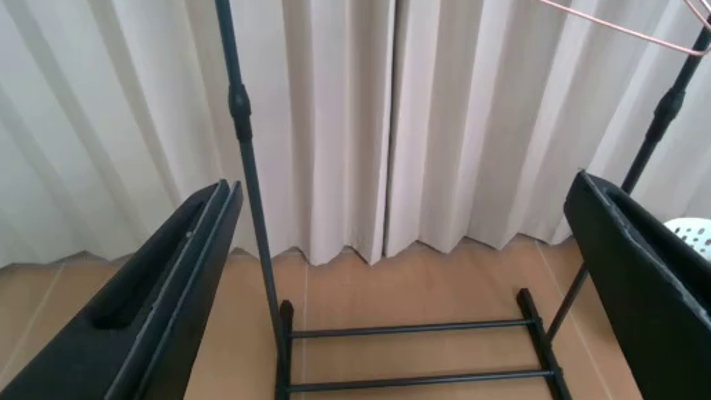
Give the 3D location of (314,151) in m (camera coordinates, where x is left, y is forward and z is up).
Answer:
(0.105, 1.197, 0.129)

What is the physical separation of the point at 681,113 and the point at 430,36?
30.14 inches

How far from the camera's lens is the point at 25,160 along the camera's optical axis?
4.046 ft

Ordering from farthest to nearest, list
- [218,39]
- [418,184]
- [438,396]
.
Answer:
1. [418,184]
2. [438,396]
3. [218,39]

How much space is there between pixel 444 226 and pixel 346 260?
349 millimetres

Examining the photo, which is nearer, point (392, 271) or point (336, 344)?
point (336, 344)

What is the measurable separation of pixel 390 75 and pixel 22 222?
118.5 cm

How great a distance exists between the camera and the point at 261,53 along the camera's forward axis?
3.449ft

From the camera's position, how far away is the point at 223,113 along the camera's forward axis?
116.4 cm

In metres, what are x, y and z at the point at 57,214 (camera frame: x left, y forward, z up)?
(0.896, 1.378, -0.044)

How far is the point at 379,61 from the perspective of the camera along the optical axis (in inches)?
41.11

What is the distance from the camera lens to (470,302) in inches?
55.61

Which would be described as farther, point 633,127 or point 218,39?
point 633,127

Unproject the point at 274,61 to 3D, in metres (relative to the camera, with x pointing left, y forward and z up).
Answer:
(0.187, 1.074, 0.325)

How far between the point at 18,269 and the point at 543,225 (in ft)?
5.847

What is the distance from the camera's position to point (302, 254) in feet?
5.119

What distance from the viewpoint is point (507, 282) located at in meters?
1.469

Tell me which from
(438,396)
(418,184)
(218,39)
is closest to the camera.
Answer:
(218,39)

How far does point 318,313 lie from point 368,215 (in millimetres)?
337

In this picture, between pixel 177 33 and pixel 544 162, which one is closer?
pixel 177 33

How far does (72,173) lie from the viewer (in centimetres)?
127.2

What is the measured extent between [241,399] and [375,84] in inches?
34.58

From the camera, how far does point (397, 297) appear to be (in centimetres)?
142.7
